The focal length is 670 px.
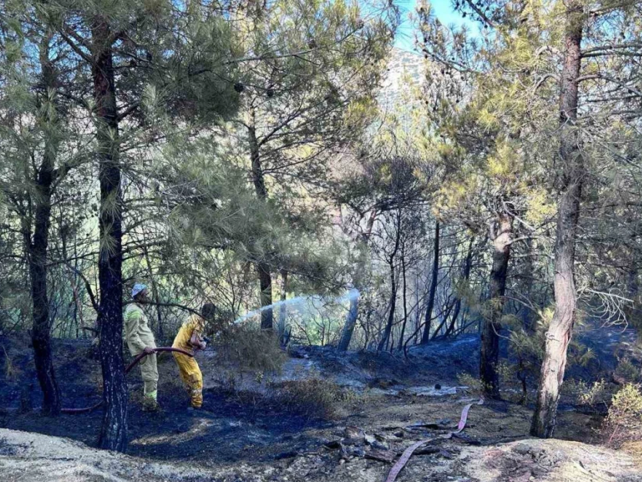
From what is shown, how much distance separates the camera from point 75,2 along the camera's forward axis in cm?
564

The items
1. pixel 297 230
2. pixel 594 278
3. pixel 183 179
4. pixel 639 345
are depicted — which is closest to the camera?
pixel 183 179

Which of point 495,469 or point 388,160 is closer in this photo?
point 495,469

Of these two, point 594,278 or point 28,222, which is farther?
point 594,278

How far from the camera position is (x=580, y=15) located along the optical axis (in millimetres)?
7404

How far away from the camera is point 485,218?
11245 mm

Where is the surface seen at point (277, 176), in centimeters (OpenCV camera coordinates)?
(-80, -117, 1226)

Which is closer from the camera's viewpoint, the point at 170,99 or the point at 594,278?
the point at 170,99

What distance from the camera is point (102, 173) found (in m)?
6.15

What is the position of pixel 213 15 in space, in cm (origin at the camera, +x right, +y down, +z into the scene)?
(-107, -225, 668)

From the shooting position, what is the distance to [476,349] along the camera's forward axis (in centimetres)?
1640

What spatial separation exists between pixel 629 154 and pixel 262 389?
6.46 meters

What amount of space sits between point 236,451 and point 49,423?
249 cm

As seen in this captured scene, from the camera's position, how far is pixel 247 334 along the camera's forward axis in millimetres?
7259

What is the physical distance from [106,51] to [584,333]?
40.0 feet

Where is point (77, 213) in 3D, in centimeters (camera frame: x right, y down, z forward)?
(-293, -33, 797)

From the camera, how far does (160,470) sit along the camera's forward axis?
20.2 ft

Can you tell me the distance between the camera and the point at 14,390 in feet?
33.0

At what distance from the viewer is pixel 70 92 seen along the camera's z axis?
22.7 feet

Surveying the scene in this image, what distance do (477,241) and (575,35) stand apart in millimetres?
9271

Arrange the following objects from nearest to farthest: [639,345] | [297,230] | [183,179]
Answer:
[183,179] → [297,230] → [639,345]

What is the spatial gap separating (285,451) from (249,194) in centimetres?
283

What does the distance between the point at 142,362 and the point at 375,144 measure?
6.53 m
